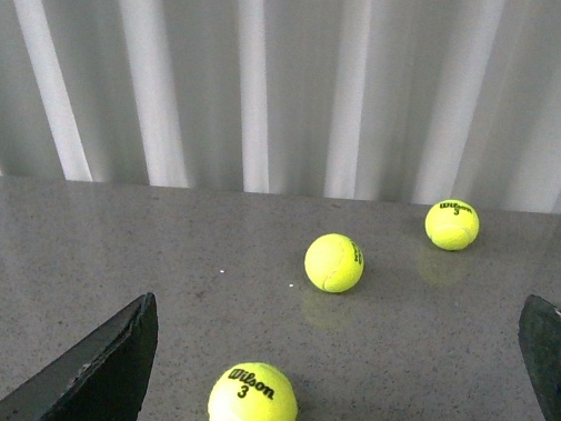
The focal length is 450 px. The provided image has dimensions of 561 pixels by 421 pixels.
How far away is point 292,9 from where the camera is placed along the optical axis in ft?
1.922

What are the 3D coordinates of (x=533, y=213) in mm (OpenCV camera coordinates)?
(414, 6, 707)

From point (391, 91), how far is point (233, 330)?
39.8 cm

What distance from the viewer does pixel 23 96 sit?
2.290 feet

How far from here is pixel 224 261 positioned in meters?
0.564

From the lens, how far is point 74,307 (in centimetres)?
48.4

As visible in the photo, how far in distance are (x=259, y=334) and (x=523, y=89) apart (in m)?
0.506

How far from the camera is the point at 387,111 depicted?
2.116 ft

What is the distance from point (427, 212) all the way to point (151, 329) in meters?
0.654

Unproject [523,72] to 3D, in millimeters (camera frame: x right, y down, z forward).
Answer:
(341, -193, 611)

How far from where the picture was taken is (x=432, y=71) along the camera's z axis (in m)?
0.618

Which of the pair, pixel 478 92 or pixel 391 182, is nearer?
pixel 478 92

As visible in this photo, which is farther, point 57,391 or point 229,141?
point 229,141

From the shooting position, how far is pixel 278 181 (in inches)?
28.29

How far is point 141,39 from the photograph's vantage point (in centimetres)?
61.0

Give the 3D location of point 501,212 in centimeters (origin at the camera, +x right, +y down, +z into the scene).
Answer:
(35.9, 0.4, 70.7)

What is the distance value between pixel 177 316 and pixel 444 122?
458 millimetres

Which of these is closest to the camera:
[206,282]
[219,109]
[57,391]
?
[57,391]

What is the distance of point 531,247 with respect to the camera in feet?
2.038

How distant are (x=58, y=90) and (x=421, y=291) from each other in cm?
57.5

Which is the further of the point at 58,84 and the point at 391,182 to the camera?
the point at 391,182

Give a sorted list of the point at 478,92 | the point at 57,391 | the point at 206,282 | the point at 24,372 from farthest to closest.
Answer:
the point at 478,92, the point at 206,282, the point at 24,372, the point at 57,391

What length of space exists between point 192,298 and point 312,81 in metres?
0.347
